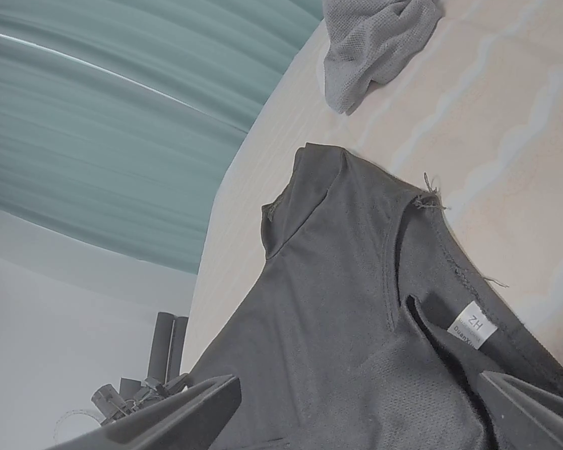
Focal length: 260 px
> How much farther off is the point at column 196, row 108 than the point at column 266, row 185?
1.022 m
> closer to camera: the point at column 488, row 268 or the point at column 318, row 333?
The point at column 488, row 268
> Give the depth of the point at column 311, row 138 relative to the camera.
0.401 m
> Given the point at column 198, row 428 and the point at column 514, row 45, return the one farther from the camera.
The point at column 514, row 45
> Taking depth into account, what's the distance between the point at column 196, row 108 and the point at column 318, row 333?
1.675 m
